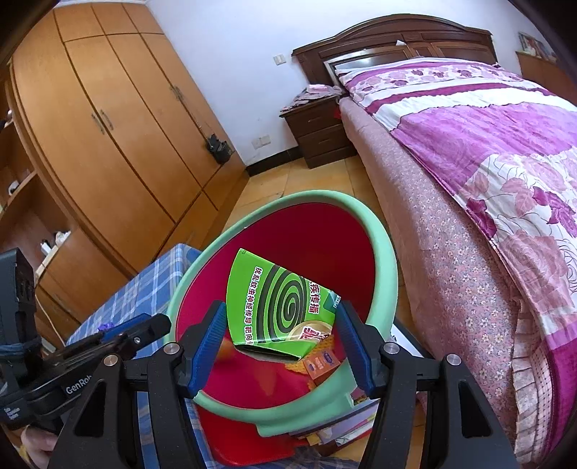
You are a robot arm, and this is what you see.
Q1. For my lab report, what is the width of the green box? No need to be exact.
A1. Around 0.06 m.

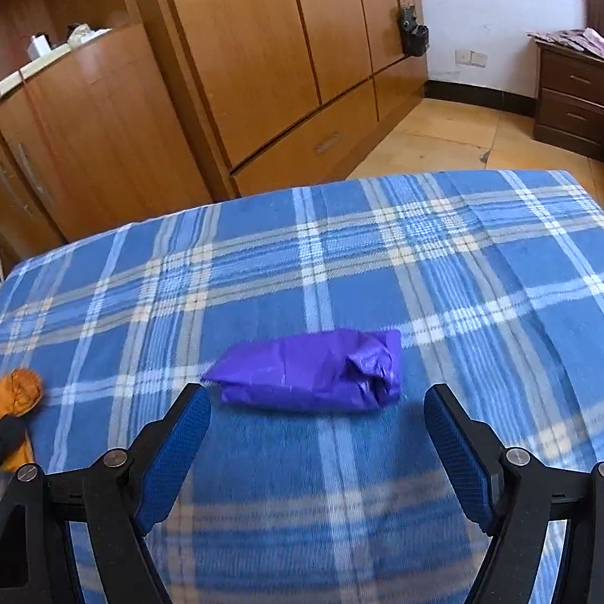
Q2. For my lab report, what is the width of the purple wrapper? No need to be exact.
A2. Around 0.03 m.

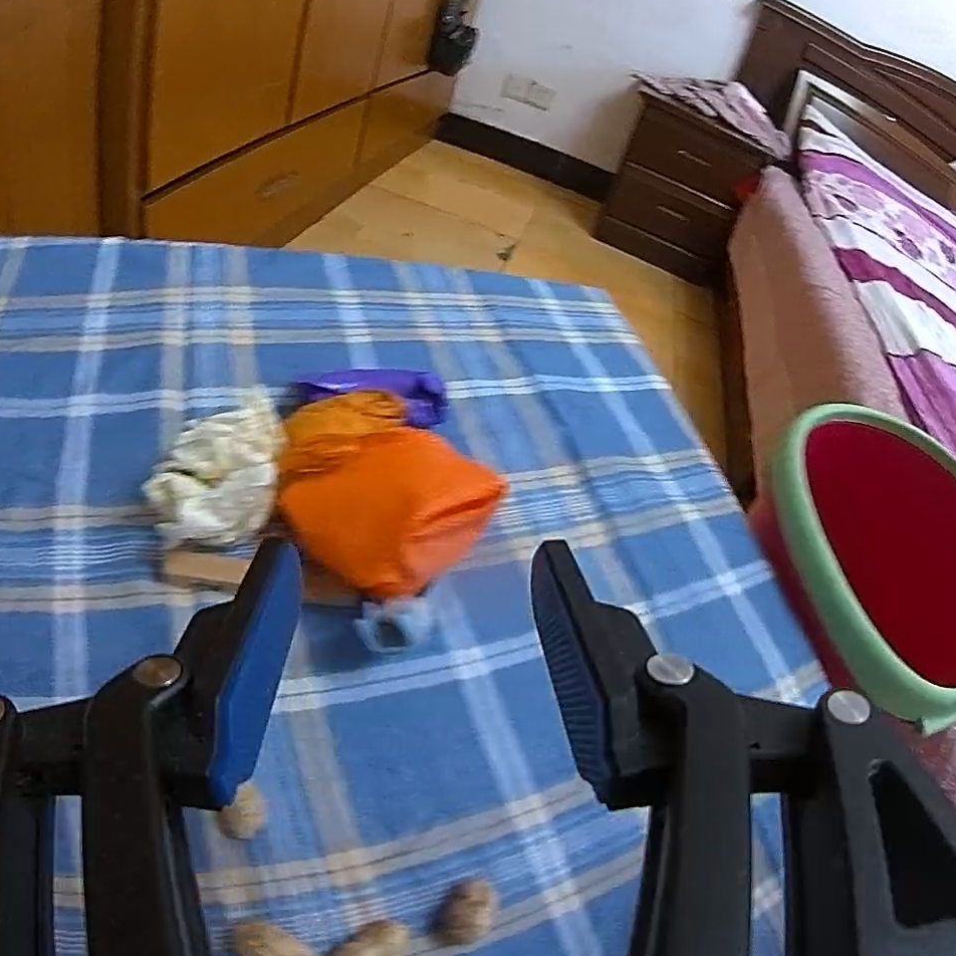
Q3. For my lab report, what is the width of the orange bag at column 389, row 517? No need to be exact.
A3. Around 0.06 m.

